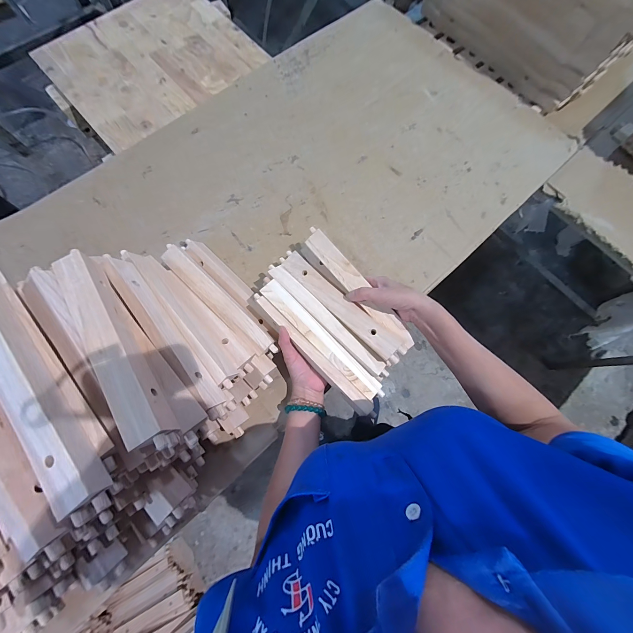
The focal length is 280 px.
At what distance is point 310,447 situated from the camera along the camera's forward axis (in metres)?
0.413

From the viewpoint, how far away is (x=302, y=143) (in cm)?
61.5

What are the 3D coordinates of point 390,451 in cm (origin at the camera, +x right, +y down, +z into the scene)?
(7.0, 12.8, 26.4)

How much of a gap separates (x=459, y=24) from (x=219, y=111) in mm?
702

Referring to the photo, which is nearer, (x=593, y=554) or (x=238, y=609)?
(x=593, y=554)

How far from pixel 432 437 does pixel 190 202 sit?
59.8cm

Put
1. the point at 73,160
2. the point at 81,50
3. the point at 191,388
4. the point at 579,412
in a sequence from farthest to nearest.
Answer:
the point at 73,160 → the point at 579,412 → the point at 81,50 → the point at 191,388

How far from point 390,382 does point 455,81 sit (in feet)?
3.342

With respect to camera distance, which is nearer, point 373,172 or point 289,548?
point 289,548

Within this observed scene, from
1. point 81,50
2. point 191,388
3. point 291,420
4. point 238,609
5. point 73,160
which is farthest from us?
point 73,160

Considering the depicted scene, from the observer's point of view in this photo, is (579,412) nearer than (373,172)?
No

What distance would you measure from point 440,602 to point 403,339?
1.082ft

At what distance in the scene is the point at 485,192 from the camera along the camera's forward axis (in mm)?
585

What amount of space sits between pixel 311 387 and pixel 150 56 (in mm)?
907

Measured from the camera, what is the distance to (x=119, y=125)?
2.135 ft

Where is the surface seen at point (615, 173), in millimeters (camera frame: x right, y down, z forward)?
(761, -363, 707)

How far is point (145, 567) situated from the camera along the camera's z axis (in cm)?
100.0

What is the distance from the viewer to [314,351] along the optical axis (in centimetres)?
44.4

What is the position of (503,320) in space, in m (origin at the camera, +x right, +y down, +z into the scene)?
(0.852, 0.020, 1.270)

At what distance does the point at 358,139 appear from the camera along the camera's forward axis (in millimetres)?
618

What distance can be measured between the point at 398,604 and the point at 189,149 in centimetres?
75.8

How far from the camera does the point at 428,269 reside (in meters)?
0.541

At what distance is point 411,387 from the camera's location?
4.083ft
